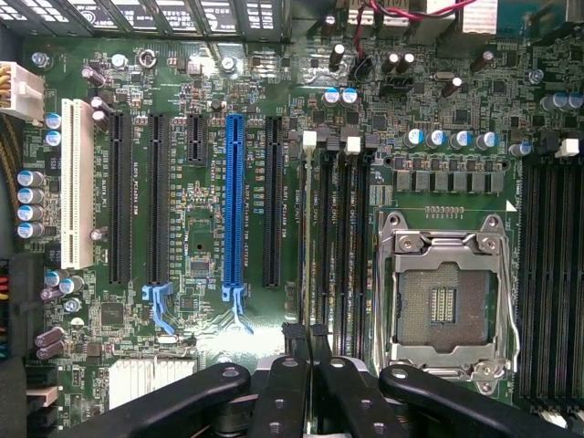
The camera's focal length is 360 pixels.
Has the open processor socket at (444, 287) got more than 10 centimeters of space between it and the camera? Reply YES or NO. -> YES
